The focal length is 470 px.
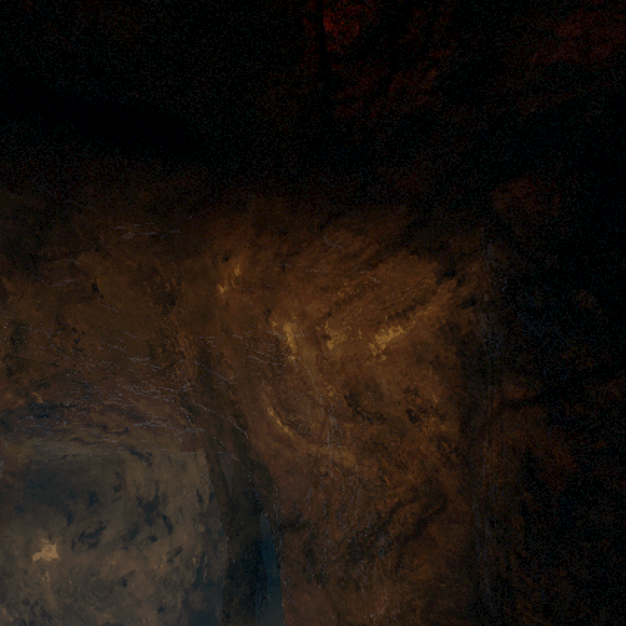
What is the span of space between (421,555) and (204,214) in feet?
10.5

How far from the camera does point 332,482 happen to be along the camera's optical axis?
5462mm

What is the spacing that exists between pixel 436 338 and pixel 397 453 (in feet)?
3.71

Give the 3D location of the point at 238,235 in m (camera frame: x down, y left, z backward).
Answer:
(-0.61, 0.59, -3.69)

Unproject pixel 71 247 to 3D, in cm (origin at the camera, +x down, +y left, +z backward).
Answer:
(-57, 210, -391)

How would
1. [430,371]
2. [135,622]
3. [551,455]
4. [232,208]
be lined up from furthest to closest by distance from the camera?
[135,622] → [430,371] → [232,208] → [551,455]

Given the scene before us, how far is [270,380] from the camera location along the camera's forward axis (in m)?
6.53

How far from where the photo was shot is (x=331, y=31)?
91.7 inches

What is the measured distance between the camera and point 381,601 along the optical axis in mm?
4284

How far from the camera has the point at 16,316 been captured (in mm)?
4919

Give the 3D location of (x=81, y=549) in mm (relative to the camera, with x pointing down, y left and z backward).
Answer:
(5434, 5291, -10201)

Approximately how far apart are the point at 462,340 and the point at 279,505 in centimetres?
377

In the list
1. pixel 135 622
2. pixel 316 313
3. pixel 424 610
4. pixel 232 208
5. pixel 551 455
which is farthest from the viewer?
pixel 135 622

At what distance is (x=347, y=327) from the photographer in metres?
5.12

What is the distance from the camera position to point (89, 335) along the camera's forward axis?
5.44 m

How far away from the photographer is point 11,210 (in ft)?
11.6

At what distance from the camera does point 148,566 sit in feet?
35.2

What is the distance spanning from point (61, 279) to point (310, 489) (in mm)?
3911

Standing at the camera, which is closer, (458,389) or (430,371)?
(458,389)

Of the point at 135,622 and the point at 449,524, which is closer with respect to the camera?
the point at 449,524

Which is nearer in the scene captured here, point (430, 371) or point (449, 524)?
point (449, 524)

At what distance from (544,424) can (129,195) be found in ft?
10.3

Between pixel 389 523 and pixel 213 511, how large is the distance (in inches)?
326
